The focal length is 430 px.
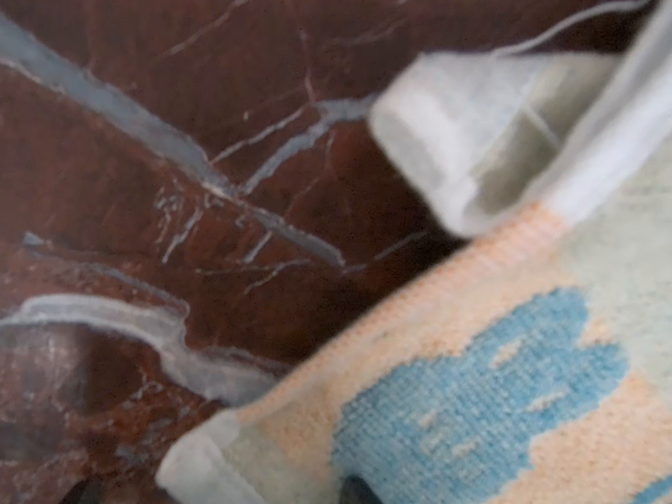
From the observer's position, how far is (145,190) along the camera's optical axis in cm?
7.3

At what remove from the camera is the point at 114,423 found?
82 mm

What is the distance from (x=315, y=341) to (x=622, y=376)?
60 millimetres

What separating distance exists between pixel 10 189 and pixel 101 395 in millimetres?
42

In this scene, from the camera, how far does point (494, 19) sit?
0.274ft

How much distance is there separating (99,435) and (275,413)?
3.8cm

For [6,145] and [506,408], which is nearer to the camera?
[6,145]

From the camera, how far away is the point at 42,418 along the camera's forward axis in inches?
3.05

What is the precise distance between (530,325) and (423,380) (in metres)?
0.021

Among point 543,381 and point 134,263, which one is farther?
point 543,381

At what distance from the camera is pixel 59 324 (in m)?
0.074

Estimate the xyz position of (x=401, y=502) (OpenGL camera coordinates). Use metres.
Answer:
(0.013, -0.051, -0.101)

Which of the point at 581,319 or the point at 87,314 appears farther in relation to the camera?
the point at 581,319

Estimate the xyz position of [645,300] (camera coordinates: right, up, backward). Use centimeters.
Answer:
(5.4, -0.8, -9.8)

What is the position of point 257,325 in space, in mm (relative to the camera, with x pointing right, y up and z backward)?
(-16, -14, -86)

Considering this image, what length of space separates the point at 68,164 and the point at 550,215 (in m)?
0.077

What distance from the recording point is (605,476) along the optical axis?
11.2cm

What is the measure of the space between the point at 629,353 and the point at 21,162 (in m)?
0.119

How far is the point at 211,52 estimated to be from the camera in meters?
0.071

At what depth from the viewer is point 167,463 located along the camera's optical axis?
0.087 m

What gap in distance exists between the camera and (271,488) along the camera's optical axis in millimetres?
92
